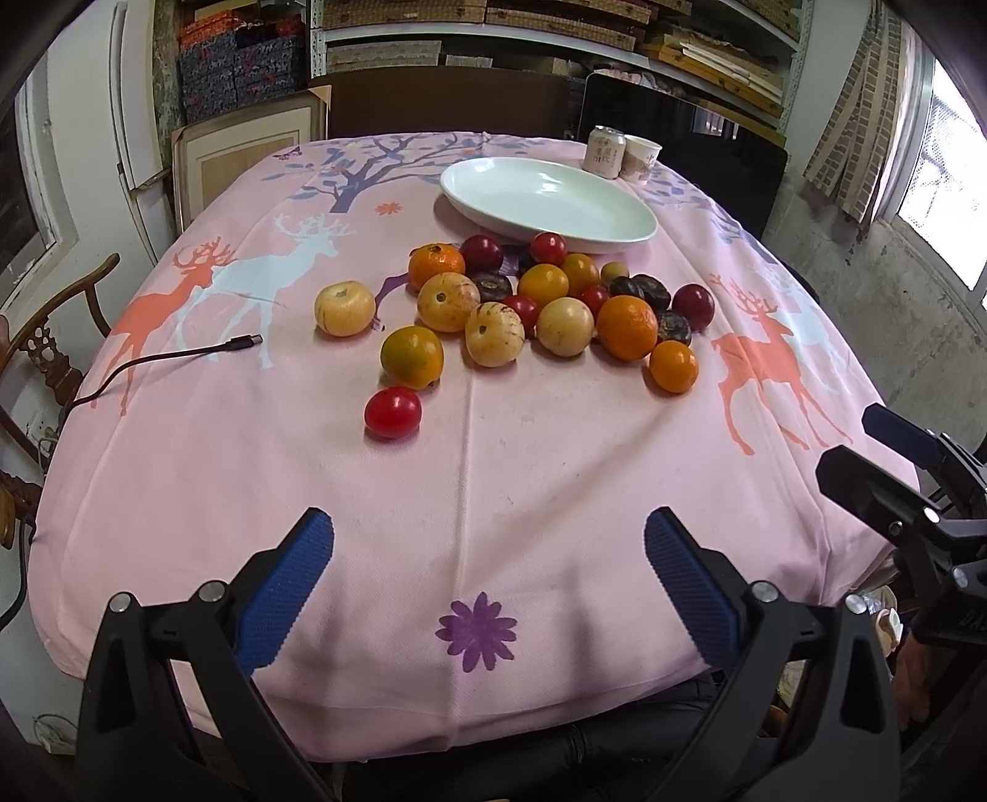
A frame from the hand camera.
The camera is separated from the plate at pixel 519,198 by 0.42 meters.
The Euclidean distance from the cloth at pixel 488,597 to the plate at pixel 519,198 measures 0.44 meters.
As the crow flies, the red cherry tomato at pixel 392,413 to the yellow fruit at pixel 344,307 is 0.09 meters.
Measured from the camera, the red cherry tomato at pixel 392,413 is 0.19 meters away.
